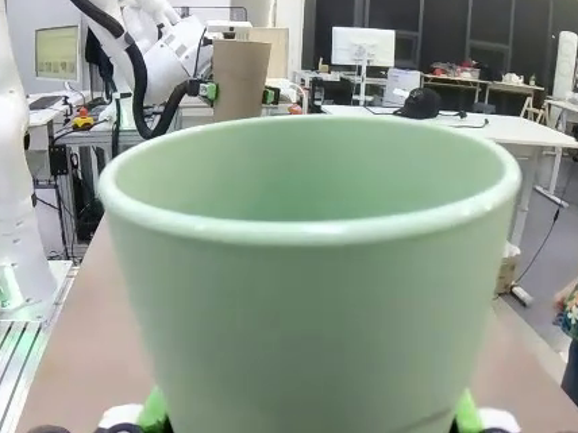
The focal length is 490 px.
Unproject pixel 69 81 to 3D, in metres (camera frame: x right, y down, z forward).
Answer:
(-1.447, -0.894, 2.873)

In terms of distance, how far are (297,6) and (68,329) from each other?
6015 millimetres

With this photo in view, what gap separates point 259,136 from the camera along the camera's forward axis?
117 millimetres

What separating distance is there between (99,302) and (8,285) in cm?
29.9

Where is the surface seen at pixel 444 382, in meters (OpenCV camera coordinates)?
(0.026, 0.028, 0.075)

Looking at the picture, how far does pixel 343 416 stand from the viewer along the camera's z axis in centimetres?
6.9

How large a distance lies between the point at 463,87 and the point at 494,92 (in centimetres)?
51.1

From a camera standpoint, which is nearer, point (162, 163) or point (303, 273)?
point (303, 273)

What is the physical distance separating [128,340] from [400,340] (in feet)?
1.81

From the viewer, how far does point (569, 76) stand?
223.32 inches

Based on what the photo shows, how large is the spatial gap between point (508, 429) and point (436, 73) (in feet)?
22.64

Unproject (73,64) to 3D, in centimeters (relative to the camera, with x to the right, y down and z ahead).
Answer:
(-140.1, -99.8, 282.1)

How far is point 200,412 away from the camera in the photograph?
0.08 meters

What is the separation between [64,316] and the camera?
1.932ft

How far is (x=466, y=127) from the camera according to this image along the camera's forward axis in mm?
1968

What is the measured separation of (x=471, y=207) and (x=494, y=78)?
7.41 meters

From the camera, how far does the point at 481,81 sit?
6.36m

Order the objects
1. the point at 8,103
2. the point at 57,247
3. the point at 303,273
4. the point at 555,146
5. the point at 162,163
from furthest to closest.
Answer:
the point at 57,247
the point at 555,146
the point at 8,103
the point at 162,163
the point at 303,273

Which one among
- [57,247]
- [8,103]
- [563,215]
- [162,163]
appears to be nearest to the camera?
[162,163]

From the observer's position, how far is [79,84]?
287.8 centimetres

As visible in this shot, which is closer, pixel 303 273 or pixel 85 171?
pixel 303 273

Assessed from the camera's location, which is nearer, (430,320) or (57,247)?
(430,320)

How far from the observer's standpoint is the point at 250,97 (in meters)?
0.67
